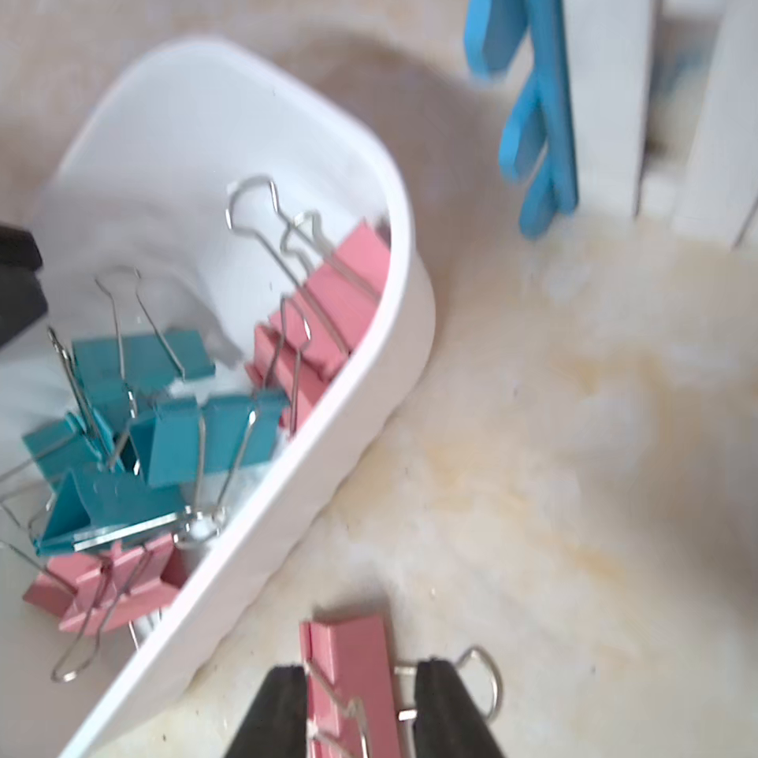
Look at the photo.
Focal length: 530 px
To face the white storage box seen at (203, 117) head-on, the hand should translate 0.064 meters to the left and 0.089 meters up.
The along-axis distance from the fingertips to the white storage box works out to 0.183 meters.
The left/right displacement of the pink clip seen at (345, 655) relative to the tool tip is 0.003 meters to the left.
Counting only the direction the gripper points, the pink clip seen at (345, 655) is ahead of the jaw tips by 0.058 meters.
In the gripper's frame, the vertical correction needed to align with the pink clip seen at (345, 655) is 0.058 meters down.
